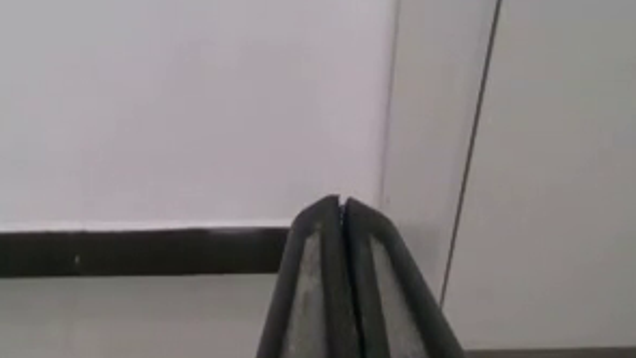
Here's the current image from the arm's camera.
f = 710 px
Query: Please tell me the depth of point column 173, row 324 as seen from the camera.
Result: 66.1 cm.
Query: Could you tell me how far apart point column 281, row 57 and point column 350, row 35 really are?
Result: 6.2 cm.
Query: Depth estimate for point column 281, row 57, please.
Result: 61.6 cm.
Query: the camera and point column 449, row 115 less than 30 cm apart? (Y/N)
Result: N.
Query: In three-dimensional space, how far apart are point column 216, row 74 and point column 173, row 324?
Result: 24.1 cm.
Query: Less than 30 cm between the lens and point column 216, row 74? (Y/N)
Result: N.
